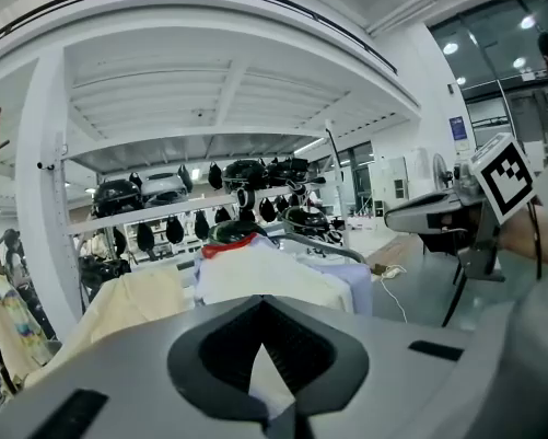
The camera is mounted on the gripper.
[request] Is the distance from the camera to the spot at (375, 260) greater than the distance to the spot at (405, 124)? Yes or no?
[reply] No
[request] What's the range from the camera to the spot at (358, 221) in feet?
[reply] 14.8 ft
[request] Of the two, the spot at (228, 212) and the spot at (228, 106), which is closest to the camera?
[reply] The spot at (228, 212)
[request] How far away from the viewer does the spot at (382, 249) sit in feet?
[reply] 9.2 ft
[request] For this image, determine the depth of the spot at (233, 182). Use feet.
[reply] 3.5 ft
